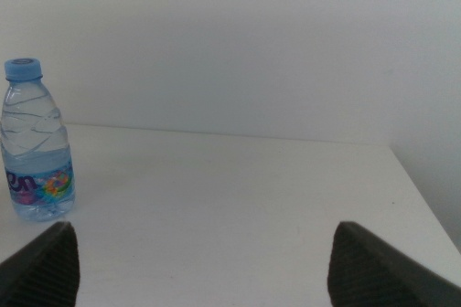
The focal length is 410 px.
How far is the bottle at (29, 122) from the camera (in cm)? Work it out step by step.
True size ≈ 16.7 cm
Edge pixels: (17, 58), (49, 219)
Size in pixels = sqrt((49 - 17)^2 + (219 - 58)^2) = 164 px
Distance = focal length * true size / size in pixels = 410 * 16.7 / 164 = 41.8 cm
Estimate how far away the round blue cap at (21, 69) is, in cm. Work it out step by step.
True size ≈ 3.1 cm
Edge pixels: (5, 69), (40, 69)
Size in pixels = 40 - 5 = 35 px
Distance = focal length * true size / size in pixels = 410 * 3.1 / 35 = 36.3 cm
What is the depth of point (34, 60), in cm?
39.0
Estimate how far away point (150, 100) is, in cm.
64.9
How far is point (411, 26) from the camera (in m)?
0.550
